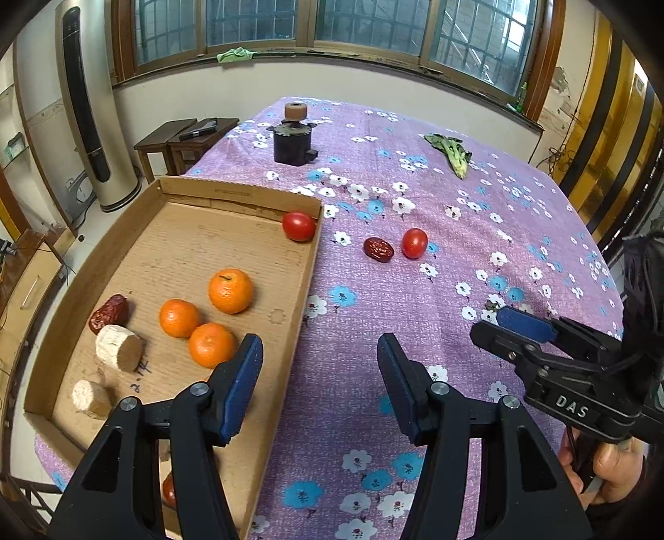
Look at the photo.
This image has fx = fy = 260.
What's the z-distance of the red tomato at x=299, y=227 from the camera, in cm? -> 24.4 cm, roughly.
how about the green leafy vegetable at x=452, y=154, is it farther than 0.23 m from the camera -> yes
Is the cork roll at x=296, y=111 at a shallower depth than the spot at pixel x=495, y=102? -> yes
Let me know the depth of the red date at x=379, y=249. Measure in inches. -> Roughly 9.8 in.
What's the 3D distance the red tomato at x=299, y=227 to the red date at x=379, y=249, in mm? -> Somewhere around 82 mm.
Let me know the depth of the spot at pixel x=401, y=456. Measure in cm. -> Estimated at 14.4 cm.
